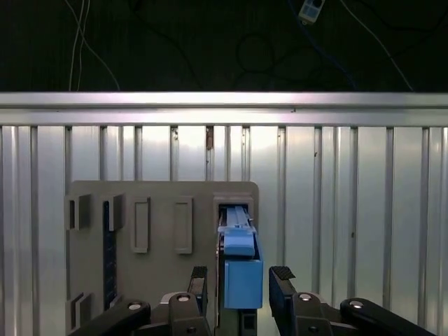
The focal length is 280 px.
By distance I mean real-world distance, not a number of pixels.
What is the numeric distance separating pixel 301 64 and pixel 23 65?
112.1cm

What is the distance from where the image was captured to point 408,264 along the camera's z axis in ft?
1.012

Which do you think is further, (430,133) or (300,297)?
(430,133)

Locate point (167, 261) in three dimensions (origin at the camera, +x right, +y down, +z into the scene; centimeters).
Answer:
(-6.0, 9.9, 30.3)

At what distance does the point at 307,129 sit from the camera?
30.8cm

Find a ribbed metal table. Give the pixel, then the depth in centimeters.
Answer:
(350, 210), 30.9 centimeters

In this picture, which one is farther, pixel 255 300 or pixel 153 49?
pixel 153 49

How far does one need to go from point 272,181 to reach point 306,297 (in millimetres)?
203

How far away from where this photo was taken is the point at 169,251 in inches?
11.90

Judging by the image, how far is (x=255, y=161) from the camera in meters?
0.309

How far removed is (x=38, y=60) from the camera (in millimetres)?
1112

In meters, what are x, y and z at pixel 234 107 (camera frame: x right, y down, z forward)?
(0.013, -0.071, 0.310)

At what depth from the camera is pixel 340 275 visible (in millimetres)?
310

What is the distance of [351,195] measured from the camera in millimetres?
309

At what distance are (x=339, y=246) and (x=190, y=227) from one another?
0.547ft

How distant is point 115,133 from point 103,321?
0.811 feet

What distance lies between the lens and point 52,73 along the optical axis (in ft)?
3.640

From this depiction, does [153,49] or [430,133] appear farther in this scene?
[153,49]
